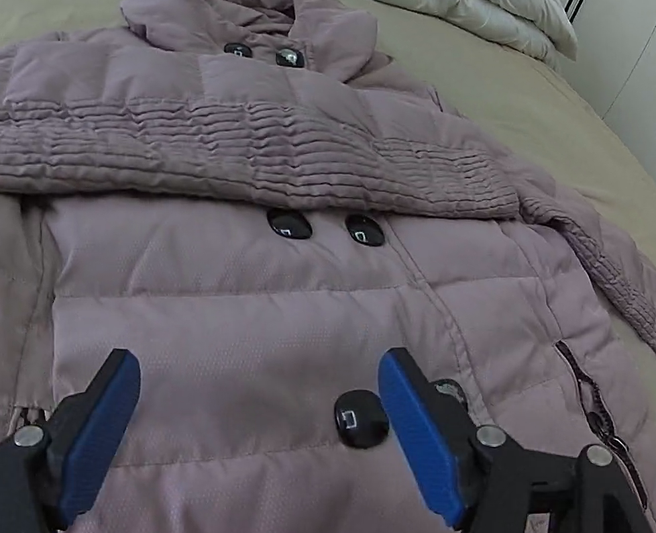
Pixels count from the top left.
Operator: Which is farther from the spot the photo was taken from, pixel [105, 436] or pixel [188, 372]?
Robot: Pixel [188, 372].
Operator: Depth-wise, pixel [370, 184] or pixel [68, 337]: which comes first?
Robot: Pixel [68, 337].
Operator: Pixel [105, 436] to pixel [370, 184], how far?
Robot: 22.5 cm.
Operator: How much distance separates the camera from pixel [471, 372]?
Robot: 21.4 cm.
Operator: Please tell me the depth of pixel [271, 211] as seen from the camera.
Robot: 23.8 cm.
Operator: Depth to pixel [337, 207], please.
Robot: 25.7 cm.
